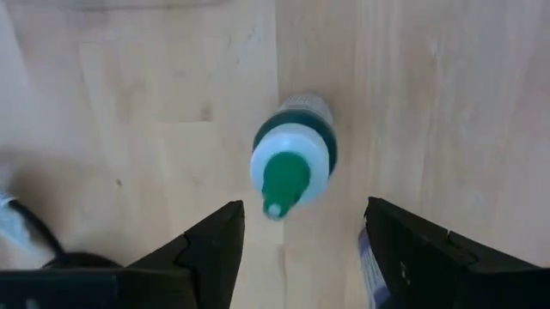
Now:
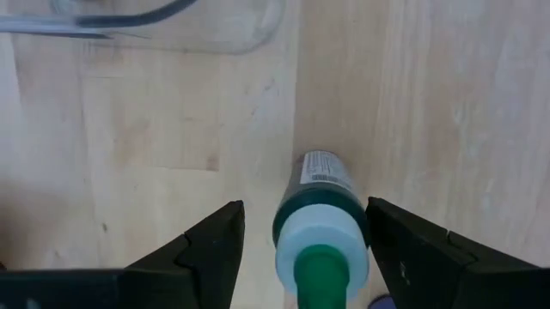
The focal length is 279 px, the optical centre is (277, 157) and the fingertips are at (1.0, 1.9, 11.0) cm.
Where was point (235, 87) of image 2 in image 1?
[218, 38]
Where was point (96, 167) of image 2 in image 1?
[103, 128]
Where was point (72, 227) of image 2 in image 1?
[91, 186]
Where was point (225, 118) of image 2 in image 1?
[213, 70]
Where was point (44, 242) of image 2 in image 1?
[70, 202]
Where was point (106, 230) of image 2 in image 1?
[121, 185]
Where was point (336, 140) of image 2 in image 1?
[319, 81]
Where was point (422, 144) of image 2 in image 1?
[400, 80]
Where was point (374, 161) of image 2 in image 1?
[356, 100]
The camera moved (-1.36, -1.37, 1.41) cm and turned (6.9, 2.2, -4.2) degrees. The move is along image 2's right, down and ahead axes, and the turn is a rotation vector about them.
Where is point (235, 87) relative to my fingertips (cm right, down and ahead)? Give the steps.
In image 1: (218, 38)
Lens distortion: small
With the camera's turn undone = (218, 38) rotated by (-6.9, -2.2, 4.2) degrees = (217, 71)
Shift in x = 217 - 235 = -18 px
Pixels from centre = 217 - 277 = -60 px
Depth = (focal length * move right - pixels from centre * move ahead) / shift = (279 * (-1.36) - (-60) * 1.41) / (-18) = (-379.44 - (-84.6)) / (-18) = -294.84 / (-18) = 16.4 cm
Right of the camera = (x - centre x) * depth / focal length = (235 - 277) * 16.4 / 279 = -2.5 cm
Down from the camera = (y - centre y) * depth / focal length = (87 - 157) * 16.4 / 279 = -4.1 cm
Offset = (right, down, depth) - fingertips = (-2.5, -4.1, 16.4) - (1.0, 1.9, 11.0) = (-3.5, -6.0, 5.4) cm
Between the fingers? no
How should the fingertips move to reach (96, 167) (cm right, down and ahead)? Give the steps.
In image 1: (103, 128)
Lens distortion: small
With the camera's turn undone = (103, 128) rotated by (-6.9, -2.2, 4.2) degrees = (91, 148)
Shift in y = 148 - 167 = -19 px
Pixels from centre = 148 - 157 = -9 px
Depth = (focal length * move down - pixels from centre * move ahead) / shift = (279 * (-1.37) - (-9) * 1.41) / (-19) = (-382.23 - (-12.69)) / (-19) = -369.54 / (-19) = 19.4 cm
Right of the camera = (x - centre x) * depth / focal length = (96 - 277) * 19.4 / 279 = -12.6 cm
Down from the camera = (y - centre y) * depth / focal length = (167 - 157) * 19.4 / 279 = 0.7 cm
Offset = (right, down, depth) - fingertips = (-12.6, 0.7, 19.4) - (1.0, 1.9, 11.0) = (-13.6, -1.2, 8.4) cm
Between the fingers? no
